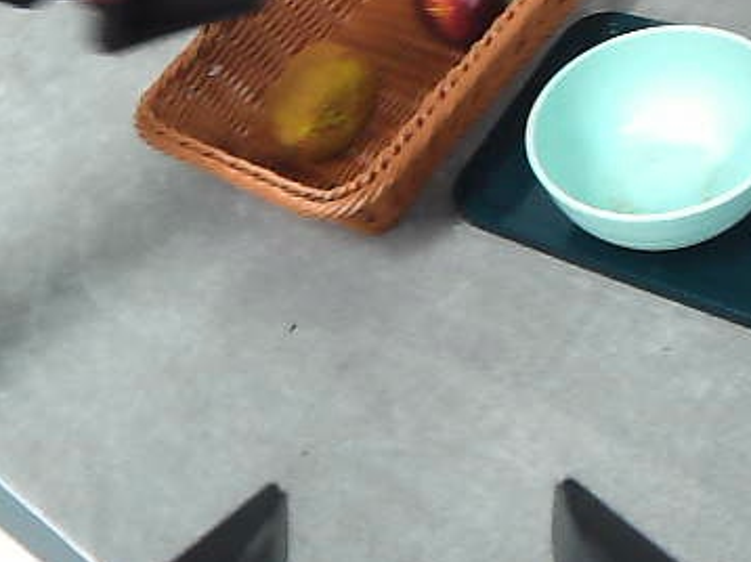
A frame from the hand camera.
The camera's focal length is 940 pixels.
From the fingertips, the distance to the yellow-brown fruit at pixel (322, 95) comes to 42.8 centimetres.
